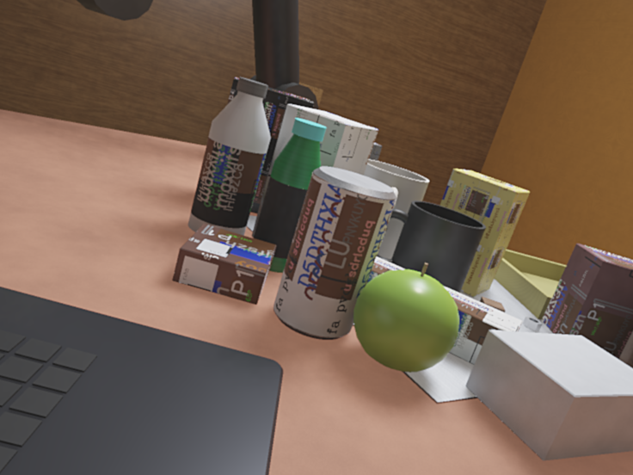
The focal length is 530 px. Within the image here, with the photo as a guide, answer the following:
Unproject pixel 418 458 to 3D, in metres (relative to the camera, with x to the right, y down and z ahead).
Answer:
(0.058, 0.126, 0.301)

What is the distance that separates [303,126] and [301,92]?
48.6 centimetres

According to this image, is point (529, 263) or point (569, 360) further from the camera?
point (529, 263)

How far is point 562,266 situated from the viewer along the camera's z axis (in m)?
0.800

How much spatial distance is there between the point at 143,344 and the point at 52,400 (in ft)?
0.227

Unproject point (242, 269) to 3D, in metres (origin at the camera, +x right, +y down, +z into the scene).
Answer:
(-0.058, 0.026, 0.421)

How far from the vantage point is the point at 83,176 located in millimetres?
621

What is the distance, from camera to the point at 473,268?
24.05 inches

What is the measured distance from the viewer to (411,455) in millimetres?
301

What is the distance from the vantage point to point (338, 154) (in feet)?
1.733

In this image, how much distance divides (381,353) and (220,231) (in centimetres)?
19.7

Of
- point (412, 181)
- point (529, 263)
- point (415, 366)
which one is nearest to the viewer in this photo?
point (415, 366)

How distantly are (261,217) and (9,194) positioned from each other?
9.36 inches

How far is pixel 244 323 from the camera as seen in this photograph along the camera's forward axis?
39.4 centimetres

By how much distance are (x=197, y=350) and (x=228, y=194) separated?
0.245 m

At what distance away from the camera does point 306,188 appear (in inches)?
19.10

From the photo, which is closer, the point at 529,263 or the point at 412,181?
the point at 412,181

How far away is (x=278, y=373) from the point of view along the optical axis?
319mm

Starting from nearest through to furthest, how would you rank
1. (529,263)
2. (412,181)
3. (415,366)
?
1. (415,366)
2. (412,181)
3. (529,263)

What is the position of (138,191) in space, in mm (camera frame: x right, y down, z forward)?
(-211, -55, 630)

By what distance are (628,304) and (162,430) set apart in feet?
1.578

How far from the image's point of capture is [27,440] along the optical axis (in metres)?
0.217
